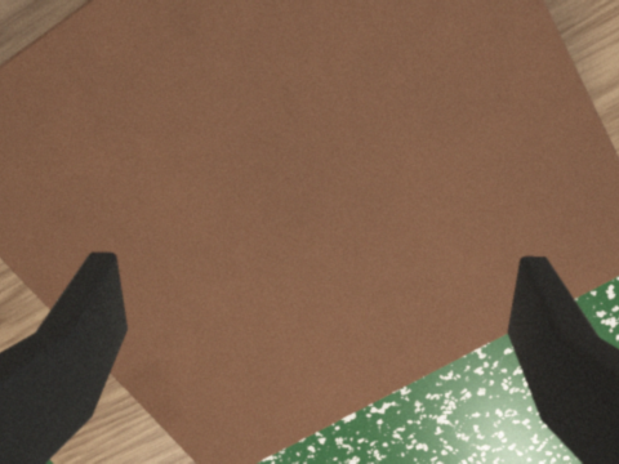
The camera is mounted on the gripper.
What's the distance between the box located at (289, 193) and the spot at pixel (602, 168) (inches)? Leave out the unit.
3.5
How far is the spot at pixel (263, 126) away from the spot at pixel (501, 25) (inches)? Leave out the unit.
2.7
Less than 5 inches between the lens and the box located at (289, 193)? True or false?
False.
Which one is more distant from the lens: the spot at pixel (383, 356) or the spot at pixel (263, 126)?
spot at pixel (383, 356)
The spot at pixel (418, 375) nearer to the lens than the spot at pixel (534, 34)? True or false?
False.
What's the range from the camera to the spot at pixel (501, 25) (inches)? Leave out the unit.
7.1
